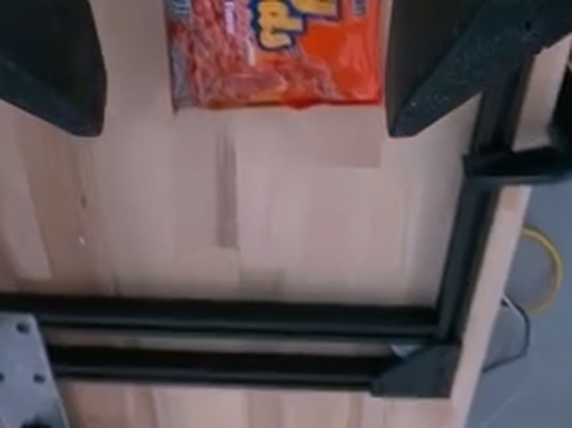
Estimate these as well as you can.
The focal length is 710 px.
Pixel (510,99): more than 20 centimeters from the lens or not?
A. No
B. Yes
B

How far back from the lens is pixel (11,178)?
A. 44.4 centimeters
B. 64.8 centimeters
A

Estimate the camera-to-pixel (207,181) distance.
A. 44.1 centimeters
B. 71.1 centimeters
A

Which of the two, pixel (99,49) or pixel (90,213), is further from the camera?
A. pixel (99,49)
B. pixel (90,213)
B

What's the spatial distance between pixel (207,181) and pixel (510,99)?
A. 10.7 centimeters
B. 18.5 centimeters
B

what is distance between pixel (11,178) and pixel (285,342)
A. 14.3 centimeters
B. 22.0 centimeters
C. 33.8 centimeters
B

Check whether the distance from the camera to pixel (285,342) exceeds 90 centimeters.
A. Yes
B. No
B

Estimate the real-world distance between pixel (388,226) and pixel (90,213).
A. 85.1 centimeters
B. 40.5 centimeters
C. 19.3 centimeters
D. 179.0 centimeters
C

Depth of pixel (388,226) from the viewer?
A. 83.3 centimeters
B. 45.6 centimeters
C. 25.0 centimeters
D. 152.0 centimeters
B

